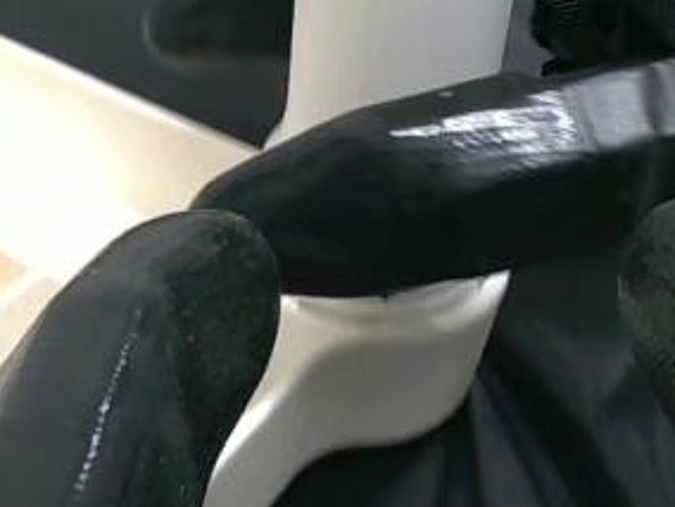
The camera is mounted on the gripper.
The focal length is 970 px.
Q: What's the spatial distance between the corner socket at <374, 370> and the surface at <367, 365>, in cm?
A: 0.2 cm.
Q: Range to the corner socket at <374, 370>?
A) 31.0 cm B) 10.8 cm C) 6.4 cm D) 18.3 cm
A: D)
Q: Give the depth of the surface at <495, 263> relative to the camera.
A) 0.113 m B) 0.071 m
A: A)
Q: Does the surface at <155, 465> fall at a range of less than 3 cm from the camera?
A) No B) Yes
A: A)
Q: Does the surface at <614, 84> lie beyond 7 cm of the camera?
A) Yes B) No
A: A)
